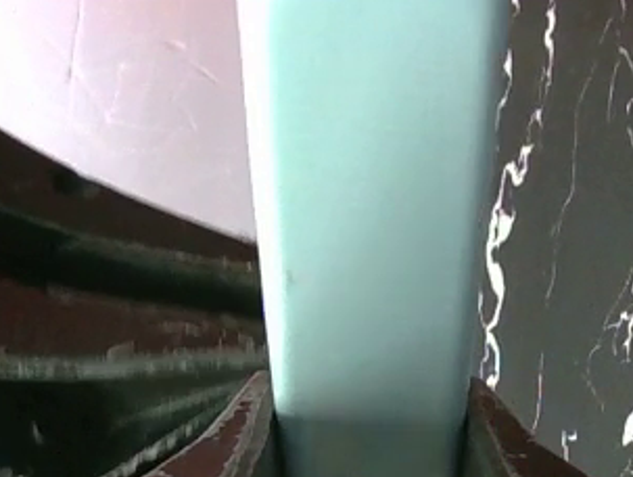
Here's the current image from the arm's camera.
Prompt: What's the distance between the surface at (78,32) and the surface at (485,3)?
Response: about 44.4 centimetres

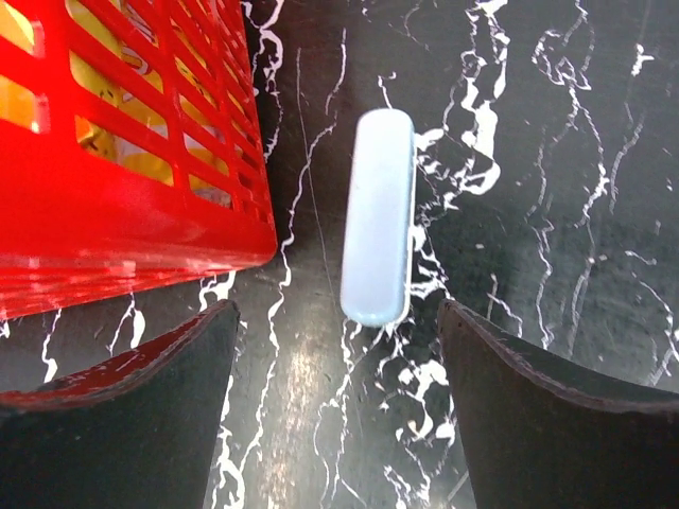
Prompt: What's the distance between the surface at (169,138) and the surface at (152,288)?
Response: about 16.1 centimetres

